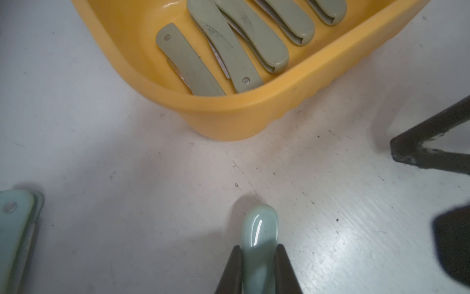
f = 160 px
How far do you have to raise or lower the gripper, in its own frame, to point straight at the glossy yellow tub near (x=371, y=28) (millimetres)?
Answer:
Up: 104 millimetres
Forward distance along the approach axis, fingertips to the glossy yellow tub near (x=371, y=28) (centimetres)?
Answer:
2.8 centimetres
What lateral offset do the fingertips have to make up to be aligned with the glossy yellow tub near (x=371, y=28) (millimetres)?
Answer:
Right: 54 millimetres
